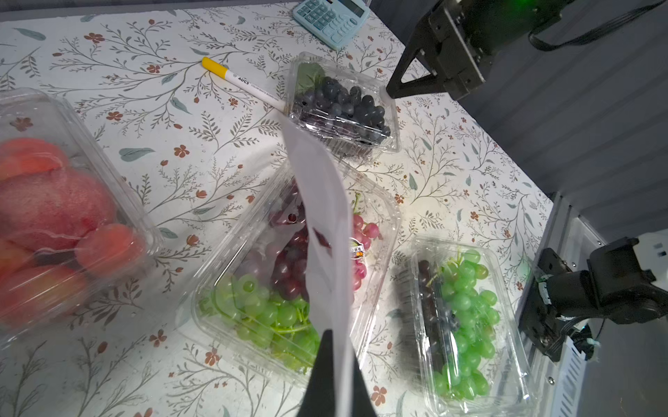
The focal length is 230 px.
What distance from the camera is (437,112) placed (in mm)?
540

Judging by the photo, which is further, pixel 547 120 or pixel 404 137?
pixel 547 120

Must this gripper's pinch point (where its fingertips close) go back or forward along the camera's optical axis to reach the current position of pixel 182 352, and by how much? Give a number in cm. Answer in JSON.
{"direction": "forward", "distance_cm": 11.7}

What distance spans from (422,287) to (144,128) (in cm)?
38.4

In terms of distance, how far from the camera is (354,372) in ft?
0.234

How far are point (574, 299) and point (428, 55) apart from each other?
0.412 meters

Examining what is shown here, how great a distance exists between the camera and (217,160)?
30.0 centimetres

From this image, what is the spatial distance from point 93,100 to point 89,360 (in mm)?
263

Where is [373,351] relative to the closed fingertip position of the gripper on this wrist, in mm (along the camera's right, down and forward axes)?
(46, 106, 178)

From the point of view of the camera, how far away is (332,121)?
31.1cm

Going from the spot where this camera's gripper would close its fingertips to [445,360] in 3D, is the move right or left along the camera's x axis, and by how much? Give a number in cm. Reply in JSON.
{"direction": "right", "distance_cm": 11.7}

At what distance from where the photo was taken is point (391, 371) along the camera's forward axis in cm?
27.1

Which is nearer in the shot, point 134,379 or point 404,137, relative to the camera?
point 134,379

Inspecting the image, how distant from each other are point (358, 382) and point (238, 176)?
0.919 feet

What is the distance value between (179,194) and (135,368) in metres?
0.158

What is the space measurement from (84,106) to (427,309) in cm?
45.3

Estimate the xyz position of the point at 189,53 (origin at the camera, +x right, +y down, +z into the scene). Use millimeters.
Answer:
(-219, -219, 354)

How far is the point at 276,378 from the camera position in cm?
22.9

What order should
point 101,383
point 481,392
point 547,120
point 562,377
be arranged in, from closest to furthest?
point 101,383 < point 481,392 < point 562,377 < point 547,120

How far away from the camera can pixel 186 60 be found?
1.135 feet

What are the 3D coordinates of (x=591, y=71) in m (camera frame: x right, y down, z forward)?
(0.507, -0.252, 0.459)

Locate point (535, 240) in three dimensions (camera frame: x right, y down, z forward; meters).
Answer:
(0.410, 0.062, 0.475)

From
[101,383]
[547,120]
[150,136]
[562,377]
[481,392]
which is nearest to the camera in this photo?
[101,383]

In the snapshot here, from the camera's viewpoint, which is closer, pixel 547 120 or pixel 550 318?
pixel 550 318

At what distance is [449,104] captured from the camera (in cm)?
57.3

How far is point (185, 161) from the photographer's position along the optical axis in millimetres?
284

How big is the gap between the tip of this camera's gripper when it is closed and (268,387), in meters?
0.181
